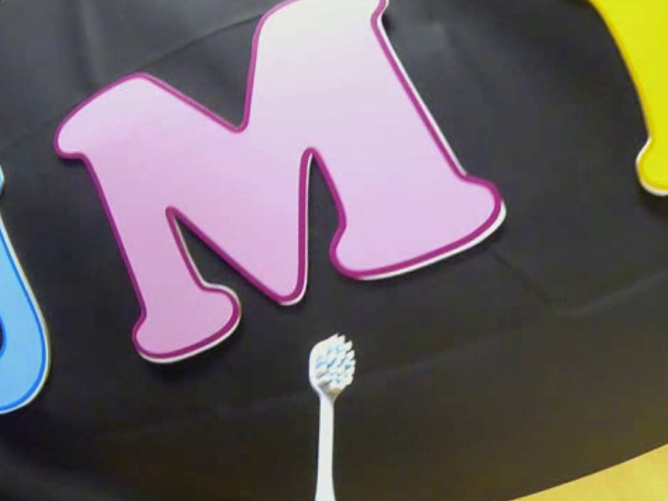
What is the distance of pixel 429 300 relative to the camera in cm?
36.3

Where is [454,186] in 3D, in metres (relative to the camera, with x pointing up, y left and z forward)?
(0.060, -0.097, 0.353)

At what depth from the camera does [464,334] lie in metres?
0.363

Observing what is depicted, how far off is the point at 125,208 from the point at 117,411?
249 millimetres

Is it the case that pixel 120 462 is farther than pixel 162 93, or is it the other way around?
pixel 120 462

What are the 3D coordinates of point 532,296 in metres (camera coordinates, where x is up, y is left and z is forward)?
(-0.039, -0.167, 0.351)

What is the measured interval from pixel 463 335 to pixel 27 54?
0.611 metres

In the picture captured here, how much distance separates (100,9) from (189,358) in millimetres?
461

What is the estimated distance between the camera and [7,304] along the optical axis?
1.361 ft

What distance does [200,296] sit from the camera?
387mm

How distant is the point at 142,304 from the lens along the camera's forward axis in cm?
39.5

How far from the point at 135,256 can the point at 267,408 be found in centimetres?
20.7

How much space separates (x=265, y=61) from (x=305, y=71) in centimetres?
4.1

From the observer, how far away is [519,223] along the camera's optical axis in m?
0.348

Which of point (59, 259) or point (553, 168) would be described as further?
point (59, 259)

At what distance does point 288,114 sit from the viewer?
37.0 cm

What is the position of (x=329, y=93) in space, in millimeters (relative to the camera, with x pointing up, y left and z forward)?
(153, 3, 365)

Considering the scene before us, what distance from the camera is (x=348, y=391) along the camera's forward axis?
38.4 cm

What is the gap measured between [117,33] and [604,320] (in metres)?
0.582

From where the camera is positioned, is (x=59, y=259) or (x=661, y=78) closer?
(x=661, y=78)

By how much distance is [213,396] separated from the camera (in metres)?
0.404
